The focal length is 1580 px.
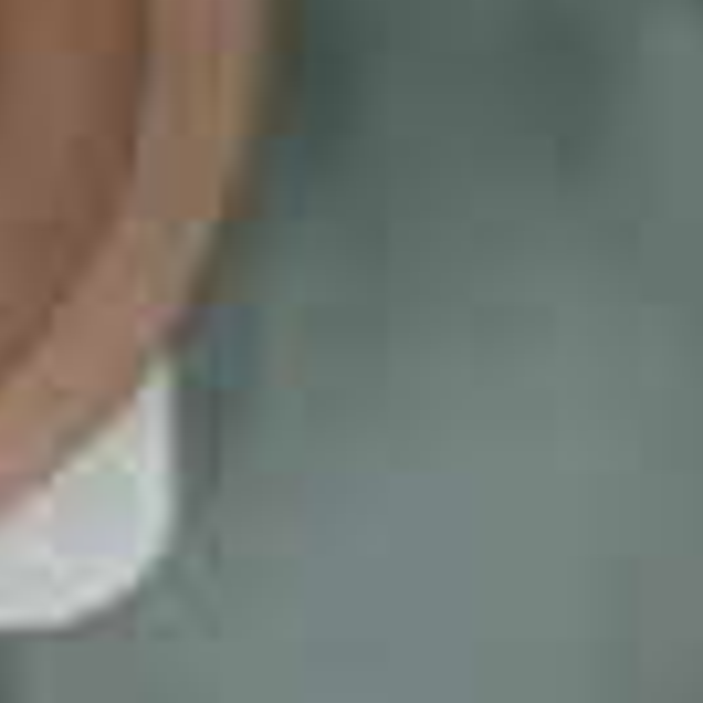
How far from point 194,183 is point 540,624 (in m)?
0.105

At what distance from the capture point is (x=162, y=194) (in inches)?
5.87

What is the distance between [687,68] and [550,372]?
1.72 inches

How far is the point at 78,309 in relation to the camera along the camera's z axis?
0.505 ft

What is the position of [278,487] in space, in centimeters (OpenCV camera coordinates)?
(-1.0, 1.9, 22.0)

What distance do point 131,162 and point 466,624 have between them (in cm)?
10.4

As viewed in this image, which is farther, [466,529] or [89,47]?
[466,529]

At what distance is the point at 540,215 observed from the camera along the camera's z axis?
0.205m

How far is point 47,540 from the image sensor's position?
18.6 cm

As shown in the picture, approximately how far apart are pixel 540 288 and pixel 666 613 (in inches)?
2.08

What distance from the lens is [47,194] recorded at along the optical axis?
15.8 cm

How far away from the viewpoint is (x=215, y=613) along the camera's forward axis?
0.746 ft

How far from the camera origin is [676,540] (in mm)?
223

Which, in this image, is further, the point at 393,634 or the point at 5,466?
the point at 393,634

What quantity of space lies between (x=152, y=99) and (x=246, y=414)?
7.8 centimetres

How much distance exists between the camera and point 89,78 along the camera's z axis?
0.154 metres

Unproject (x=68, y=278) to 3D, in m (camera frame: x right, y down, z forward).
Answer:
(-0.029, -0.007, 0.159)

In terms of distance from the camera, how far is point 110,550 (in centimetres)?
18.7

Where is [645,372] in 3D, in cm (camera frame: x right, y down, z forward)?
(3.9, 0.3, 21.4)

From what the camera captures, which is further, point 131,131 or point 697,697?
point 697,697

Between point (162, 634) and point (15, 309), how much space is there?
81mm
